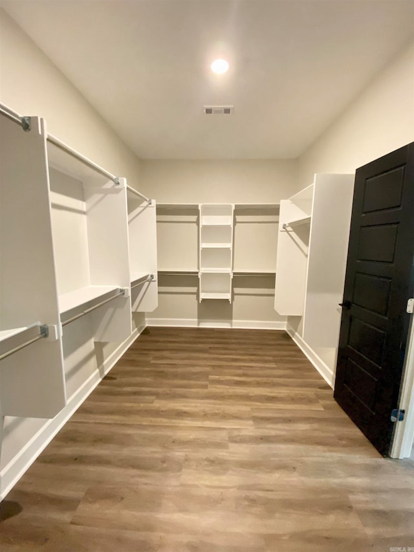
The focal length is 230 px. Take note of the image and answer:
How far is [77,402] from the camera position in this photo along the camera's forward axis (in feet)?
6.90

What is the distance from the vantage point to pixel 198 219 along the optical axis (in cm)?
381

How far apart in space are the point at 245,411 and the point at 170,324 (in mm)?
2311

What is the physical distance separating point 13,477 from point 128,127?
3.27 metres

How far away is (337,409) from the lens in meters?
2.12

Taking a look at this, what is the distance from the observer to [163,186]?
376cm

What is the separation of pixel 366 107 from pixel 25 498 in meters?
3.78

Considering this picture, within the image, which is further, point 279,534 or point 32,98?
point 32,98

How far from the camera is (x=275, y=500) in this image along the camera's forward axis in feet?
4.44

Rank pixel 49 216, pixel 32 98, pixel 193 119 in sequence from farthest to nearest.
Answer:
pixel 193 119
pixel 32 98
pixel 49 216

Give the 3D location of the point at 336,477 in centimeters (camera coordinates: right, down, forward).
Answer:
(85, 133, 150)

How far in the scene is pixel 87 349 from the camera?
2.27m

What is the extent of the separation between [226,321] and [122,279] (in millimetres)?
2353

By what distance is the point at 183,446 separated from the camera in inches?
67.2

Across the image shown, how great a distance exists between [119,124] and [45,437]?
122 inches

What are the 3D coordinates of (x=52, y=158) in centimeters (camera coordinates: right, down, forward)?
(-107, -82, 158)

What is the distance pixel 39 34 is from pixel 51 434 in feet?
9.31

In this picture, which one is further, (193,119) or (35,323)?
(193,119)

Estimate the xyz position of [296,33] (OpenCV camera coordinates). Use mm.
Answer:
(575, -1557, 1461)

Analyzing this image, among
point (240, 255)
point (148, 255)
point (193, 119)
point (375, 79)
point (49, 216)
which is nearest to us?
point (49, 216)

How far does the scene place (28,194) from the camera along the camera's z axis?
115cm

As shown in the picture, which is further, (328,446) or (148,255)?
(148,255)

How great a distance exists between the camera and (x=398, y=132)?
5.45ft
